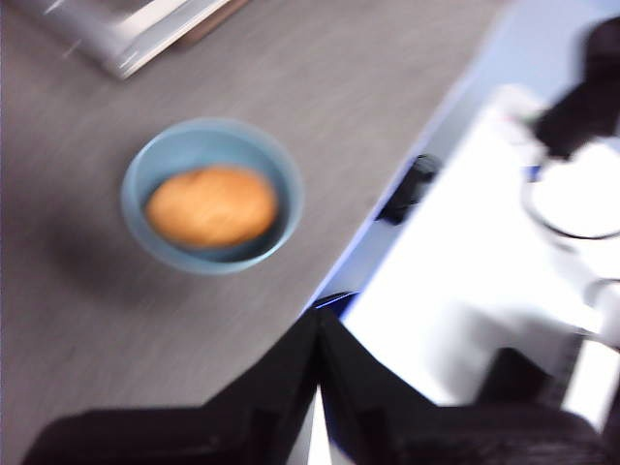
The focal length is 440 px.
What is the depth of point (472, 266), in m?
0.417
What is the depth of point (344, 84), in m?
0.455
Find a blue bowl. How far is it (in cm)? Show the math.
Pixel: (192, 144)
Edges: (121, 196), (301, 196)
Size in pixels = 301 - 121 = 180 px
Physical size ≈ 12.6 cm
Distance from the camera = focal length × physical size / size in pixels = 440 × 12.6 / 180 = 30.8 cm
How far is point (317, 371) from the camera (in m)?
0.114
